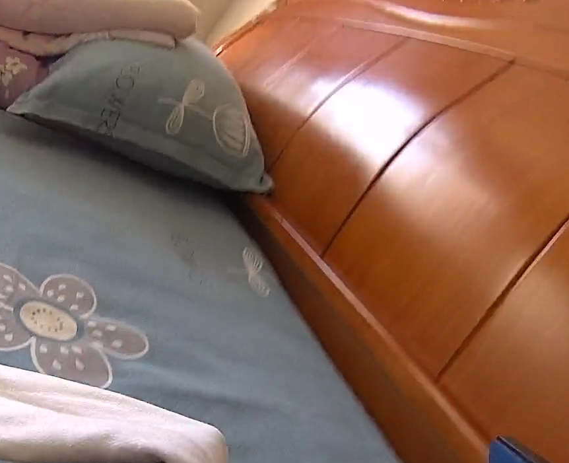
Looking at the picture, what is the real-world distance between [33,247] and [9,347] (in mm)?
150

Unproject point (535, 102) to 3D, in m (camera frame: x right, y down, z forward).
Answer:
(0.301, -0.173, 0.544)

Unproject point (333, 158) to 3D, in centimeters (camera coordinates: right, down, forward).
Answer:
(6.9, -11.0, 72.6)

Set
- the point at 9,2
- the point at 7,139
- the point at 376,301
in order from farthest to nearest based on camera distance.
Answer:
the point at 9,2 > the point at 7,139 > the point at 376,301

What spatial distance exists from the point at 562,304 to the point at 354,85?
557mm

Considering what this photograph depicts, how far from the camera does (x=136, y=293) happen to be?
1.434 ft

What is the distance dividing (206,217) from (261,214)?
0.279ft

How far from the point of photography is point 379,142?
26.31 inches

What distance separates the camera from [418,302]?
492 millimetres

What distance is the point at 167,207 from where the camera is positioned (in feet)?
2.29

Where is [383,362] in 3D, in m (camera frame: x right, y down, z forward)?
(0.097, 0.129, 0.467)

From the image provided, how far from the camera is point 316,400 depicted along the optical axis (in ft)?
1.39

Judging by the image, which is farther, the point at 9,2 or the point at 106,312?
the point at 9,2

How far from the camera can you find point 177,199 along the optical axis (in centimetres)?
75.2

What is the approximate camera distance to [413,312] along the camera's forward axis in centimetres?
49.0

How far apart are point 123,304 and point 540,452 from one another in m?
0.37

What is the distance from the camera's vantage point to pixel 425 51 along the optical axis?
0.77 meters

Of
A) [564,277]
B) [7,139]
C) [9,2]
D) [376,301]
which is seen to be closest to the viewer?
[564,277]

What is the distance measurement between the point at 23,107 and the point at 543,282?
697 millimetres

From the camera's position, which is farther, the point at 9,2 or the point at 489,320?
the point at 9,2

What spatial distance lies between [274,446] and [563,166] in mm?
396

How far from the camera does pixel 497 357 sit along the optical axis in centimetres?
39.4

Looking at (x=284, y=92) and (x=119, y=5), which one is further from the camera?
(x=284, y=92)
